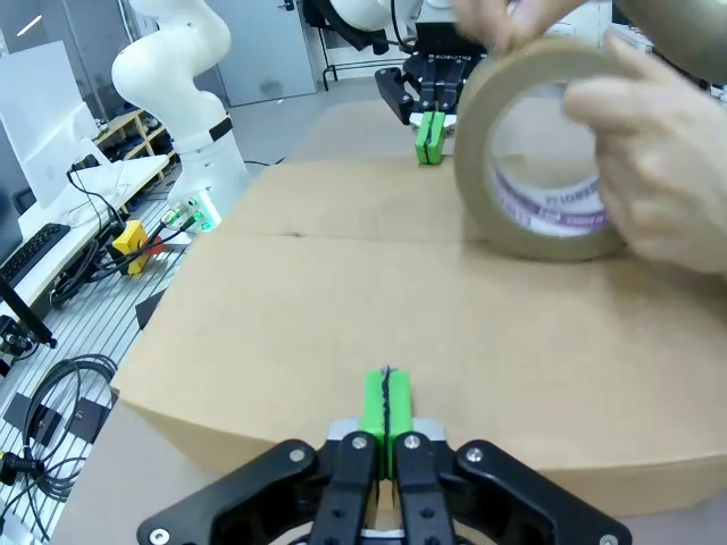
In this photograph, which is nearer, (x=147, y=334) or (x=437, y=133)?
(x=147, y=334)

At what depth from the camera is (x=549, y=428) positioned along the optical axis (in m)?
0.15

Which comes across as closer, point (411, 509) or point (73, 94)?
point (411, 509)

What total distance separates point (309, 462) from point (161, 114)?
649mm

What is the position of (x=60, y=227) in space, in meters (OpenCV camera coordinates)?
(-0.734, -0.134, 0.783)

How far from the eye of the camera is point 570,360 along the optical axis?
0.17m

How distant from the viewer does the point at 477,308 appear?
0.650 feet

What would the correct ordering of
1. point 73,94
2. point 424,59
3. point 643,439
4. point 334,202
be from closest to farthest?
1. point 643,439
2. point 334,202
3. point 424,59
4. point 73,94

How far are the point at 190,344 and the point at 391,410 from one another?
13.1 cm

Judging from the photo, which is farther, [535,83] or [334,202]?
[334,202]

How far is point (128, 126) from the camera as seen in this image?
2634mm

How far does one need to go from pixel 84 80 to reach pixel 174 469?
332.5 centimetres

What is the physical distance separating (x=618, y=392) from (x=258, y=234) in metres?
0.24

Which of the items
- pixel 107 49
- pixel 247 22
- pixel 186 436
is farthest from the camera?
pixel 247 22

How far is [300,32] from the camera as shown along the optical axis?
10.203ft

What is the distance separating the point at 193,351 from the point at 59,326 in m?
0.67

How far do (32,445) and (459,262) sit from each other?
0.65 meters

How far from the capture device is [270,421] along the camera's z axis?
0.559ft

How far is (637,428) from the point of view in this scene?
0.454ft

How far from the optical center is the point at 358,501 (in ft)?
0.28

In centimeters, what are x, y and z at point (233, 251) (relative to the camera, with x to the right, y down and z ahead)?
(-8.8, -2.1, 26.3)

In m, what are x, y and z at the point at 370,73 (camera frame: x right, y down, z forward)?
(0.066, -2.038, 3.591)

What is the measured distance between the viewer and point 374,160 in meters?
0.33
